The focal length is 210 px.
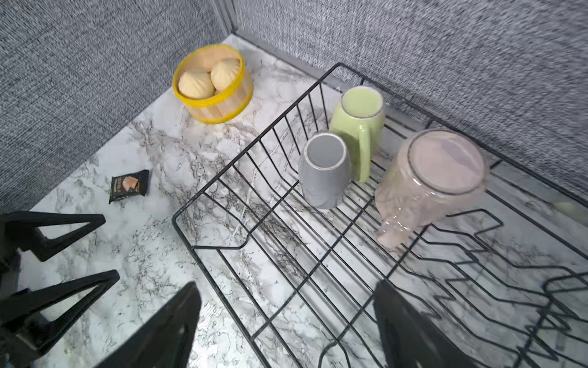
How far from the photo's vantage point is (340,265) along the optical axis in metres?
0.323

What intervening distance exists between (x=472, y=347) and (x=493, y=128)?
0.285 meters

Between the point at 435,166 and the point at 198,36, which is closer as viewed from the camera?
the point at 435,166

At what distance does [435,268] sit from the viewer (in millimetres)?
300

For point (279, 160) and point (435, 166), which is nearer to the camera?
point (435, 166)

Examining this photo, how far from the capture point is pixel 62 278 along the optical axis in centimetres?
38.7

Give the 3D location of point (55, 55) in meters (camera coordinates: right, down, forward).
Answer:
(-0.459, -0.227, 0.407)

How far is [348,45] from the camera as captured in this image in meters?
0.399

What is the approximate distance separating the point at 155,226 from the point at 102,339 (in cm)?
17.8

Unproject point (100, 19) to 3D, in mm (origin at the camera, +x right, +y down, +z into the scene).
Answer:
(-382, -305, 421)

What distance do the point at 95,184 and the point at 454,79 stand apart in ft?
2.360

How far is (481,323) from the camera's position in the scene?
0.269 metres

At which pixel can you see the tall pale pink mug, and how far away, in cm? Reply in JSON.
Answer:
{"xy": [429, 178], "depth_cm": 21.0}

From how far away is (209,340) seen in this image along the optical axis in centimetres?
31.2

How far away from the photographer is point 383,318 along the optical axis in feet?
0.288

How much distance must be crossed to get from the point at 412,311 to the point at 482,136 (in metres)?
0.382

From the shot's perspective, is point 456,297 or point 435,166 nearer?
point 435,166

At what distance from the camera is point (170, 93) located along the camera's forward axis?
54.9cm
